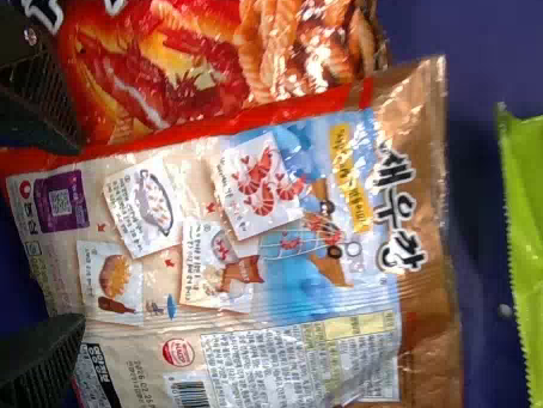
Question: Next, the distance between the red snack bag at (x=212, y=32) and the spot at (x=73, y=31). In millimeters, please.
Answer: About 76 millimeters

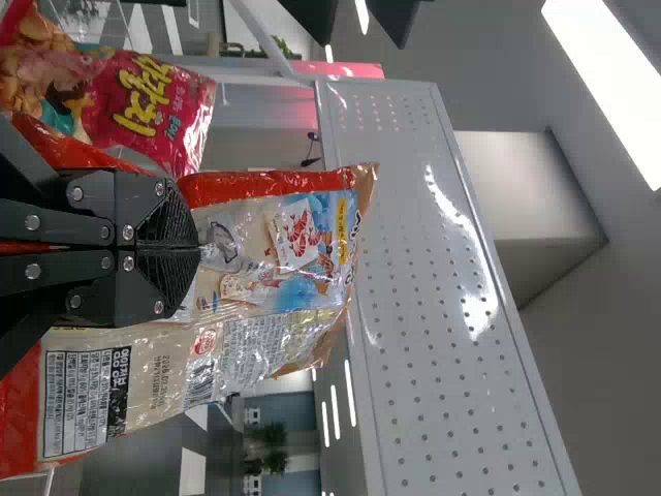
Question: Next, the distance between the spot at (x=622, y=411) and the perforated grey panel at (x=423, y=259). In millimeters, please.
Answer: About 1875 millimeters

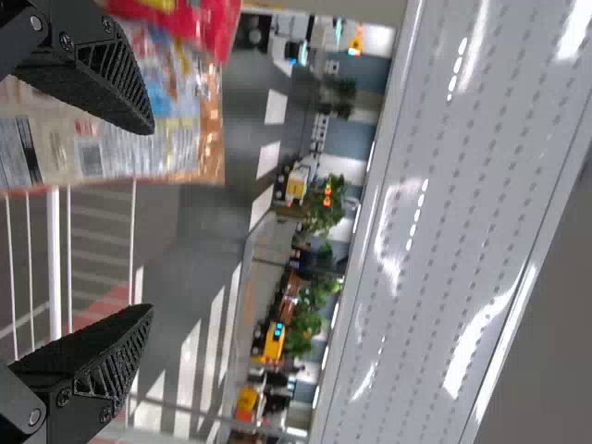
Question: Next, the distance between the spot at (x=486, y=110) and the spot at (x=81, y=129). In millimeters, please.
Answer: About 362 millimeters

